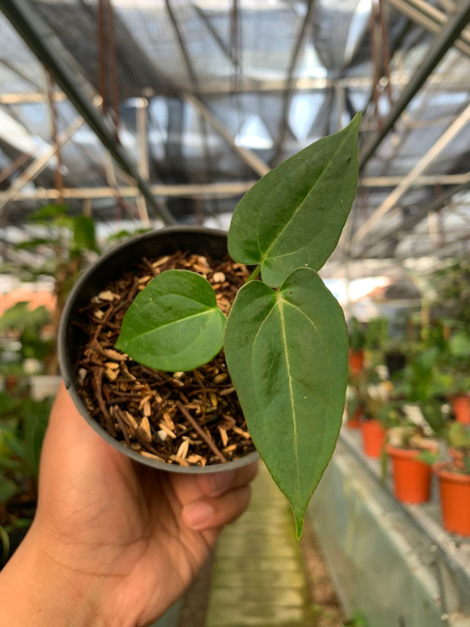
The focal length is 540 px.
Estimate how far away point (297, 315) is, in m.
0.216
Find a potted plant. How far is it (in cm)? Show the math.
Position in the image: (188, 328)
Edge pixels: (134, 456), (357, 118)
Size in pixels = √((357 − 134)² + (456 − 118)²) = 405 px
Physical size ≈ 17.7 cm
Distance = focal length × physical size / size in pixels = 540 × 17.7 / 405 = 23.6 cm
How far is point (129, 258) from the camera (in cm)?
29.4
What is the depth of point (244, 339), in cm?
21.2
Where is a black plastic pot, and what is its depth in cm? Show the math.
Position in the image: (100, 281)
Edge pixels: (124, 454), (139, 236)
Size in pixels = √((139 − 124)² + (454 − 236)²) = 219 px
Physical size ≈ 11.6 cm
Distance = focal length × physical size / size in pixels = 540 × 11.6 / 219 = 28.6 cm
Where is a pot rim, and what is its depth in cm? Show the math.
Position in the image: (71, 372)
Edge pixels: (106, 251), (159, 470)
Size in pixels = √((159 − 106)² + (470 − 251)²) = 225 px
Physical size ≈ 10.6 cm
Distance = focal length × physical size / size in pixels = 540 × 10.6 / 225 = 25.4 cm
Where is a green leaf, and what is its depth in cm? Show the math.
Position in the image: (290, 377)
Edge pixels: (284, 281), (299, 535)
Size in pixels = √((299 − 284)² + (535 − 281)²) = 254 px
Physical size ≈ 9.6 cm
Distance = focal length × physical size / size in pixels = 540 × 9.6 / 254 = 20.4 cm
